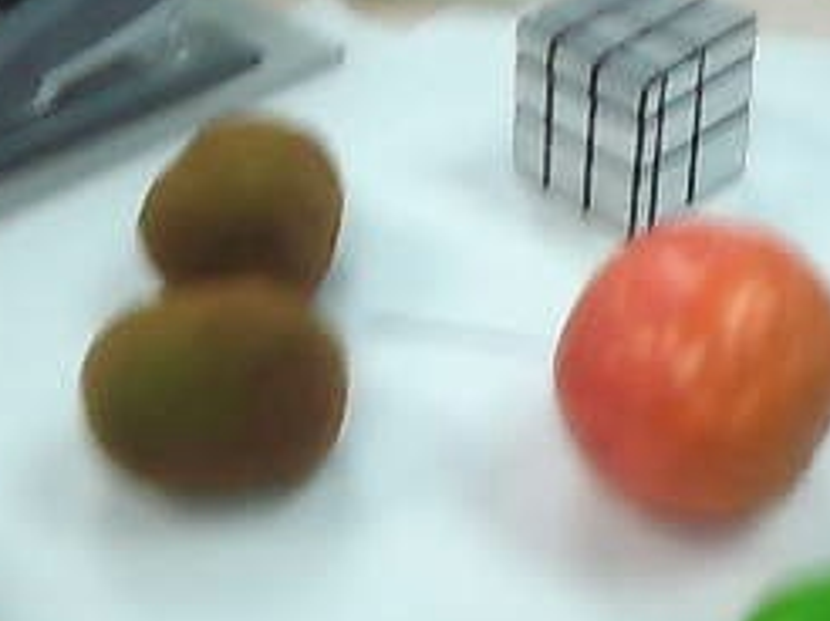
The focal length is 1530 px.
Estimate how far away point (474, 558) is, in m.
0.407
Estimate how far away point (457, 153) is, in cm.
55.2
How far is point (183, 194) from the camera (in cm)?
45.1
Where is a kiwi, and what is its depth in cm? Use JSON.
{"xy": [214, 389], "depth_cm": 39.2}
